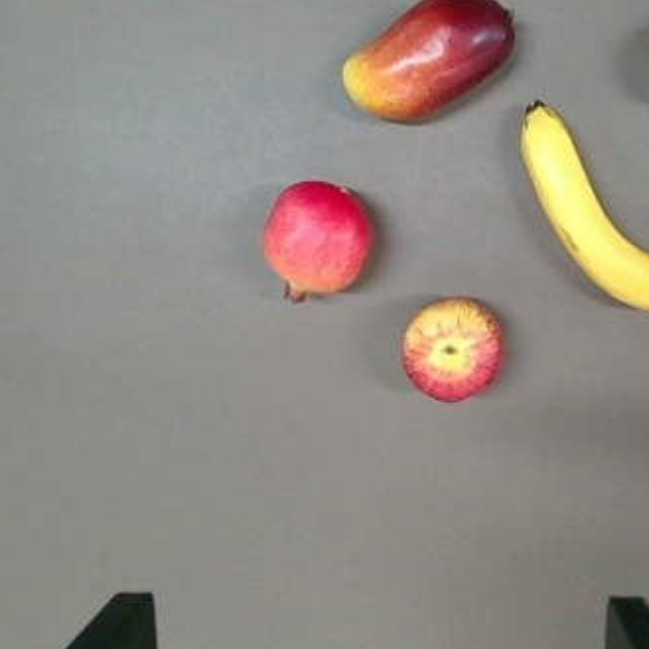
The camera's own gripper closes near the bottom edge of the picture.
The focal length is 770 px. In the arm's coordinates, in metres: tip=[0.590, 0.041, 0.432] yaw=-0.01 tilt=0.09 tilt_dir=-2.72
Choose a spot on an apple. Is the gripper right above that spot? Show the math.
Apple: pixel (450, 350)
Going straight down, the gripper lands at: (458, 369)
Gap right in the image ≈ -0.006 m
Gap up in the image ≈ 0.014 m
Image right, in the arm's axes = (cos(yaw), sin(yaw)) = (cos(-0.01), sin(-0.01)) = (1.000, -0.010)
Image up, in the arm's axes = (-sin(yaw), cos(yaw)) = (0.010, 1.000)
Move = gap right · image right + gap up · image up = -0.006 · (1.000, -0.010) + 0.014 · (0.010, 1.000) = (-0.006, 0.014) m
New position = tip + move = (0.590, 0.041) + (-0.006, 0.014) = (0.584, 0.055) m
Length of the move = √((-0.006)² + 0.014²) = 0.015 m
Lined up (within 0.02 m)? 0.015 < 0.02, so yes
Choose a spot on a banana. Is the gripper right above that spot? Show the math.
Banana: pixel (610, 231)
Going straight down, the gripper lands at: (458, 369)
Gap right in the image ≈ 0.107 m
Gap up in the image ≈ 0.093 m
Image right, in the arm's axes = (cos(yaw), sin(yaw)) = (cos(-0.01), sin(-0.01)) = (1.000, -0.010)
Image up, in the arm's axes = (-sin(yaw), cos(yaw)) = (0.010, 1.000)
Move = gap right · image right + gap up · image up = 0.107 · (1.000, -0.010) + 0.093 · (0.010, 1.000) = (0.108, 0.092) m
New position = tip + move = (0.590, 0.041) + (0.108, 0.092) = (0.698, 0.133) m
Length of the move = √(0.108² + 0.092²) = 0.142 m
Lined up (within 0.02 m)? 0.142 ≥ 0.02, so no
